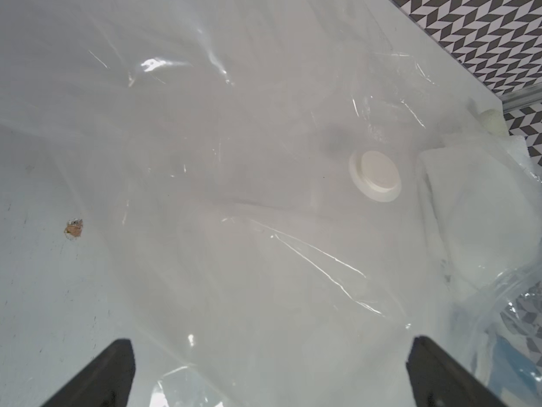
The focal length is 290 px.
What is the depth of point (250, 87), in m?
0.29
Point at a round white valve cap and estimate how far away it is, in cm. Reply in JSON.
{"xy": [375, 174], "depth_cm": 37.8}
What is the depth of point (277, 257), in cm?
27.5
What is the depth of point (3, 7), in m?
0.19
